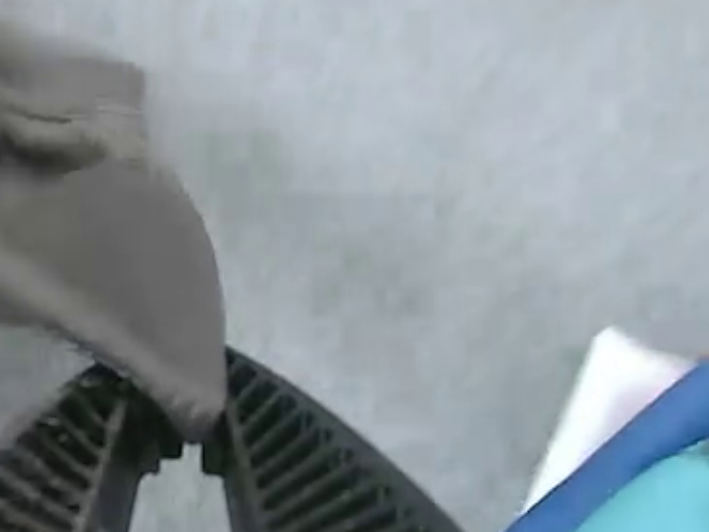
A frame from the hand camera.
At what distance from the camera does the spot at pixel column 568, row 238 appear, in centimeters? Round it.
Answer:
Around 37 cm.
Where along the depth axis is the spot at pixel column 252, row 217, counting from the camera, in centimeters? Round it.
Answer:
Around 34 cm.
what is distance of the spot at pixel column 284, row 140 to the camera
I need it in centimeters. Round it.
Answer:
Around 34 cm.
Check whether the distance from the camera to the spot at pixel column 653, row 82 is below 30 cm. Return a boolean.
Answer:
False
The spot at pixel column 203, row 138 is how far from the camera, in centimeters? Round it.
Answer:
Around 34 cm.
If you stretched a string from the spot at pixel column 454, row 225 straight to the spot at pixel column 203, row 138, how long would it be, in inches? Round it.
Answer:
Around 4 in.
